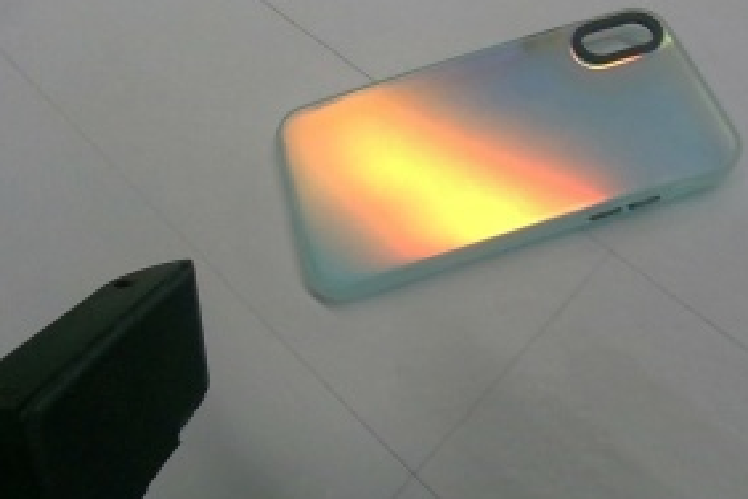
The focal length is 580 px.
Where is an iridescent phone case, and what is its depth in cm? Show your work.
Position in the image: (507, 144)
Opposite edges: (291, 214), (703, 84)
Span in the image = √((703 − 291)² + (214 − 84)²) = 432 px
Real span ≈ 15.4 cm
Depth = focal length × real span ÷ span in the image = 580 × 15.4 ÷ 432 = 20.7 cm
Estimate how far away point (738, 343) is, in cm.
17.3
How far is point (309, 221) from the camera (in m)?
0.203
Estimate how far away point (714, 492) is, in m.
0.159
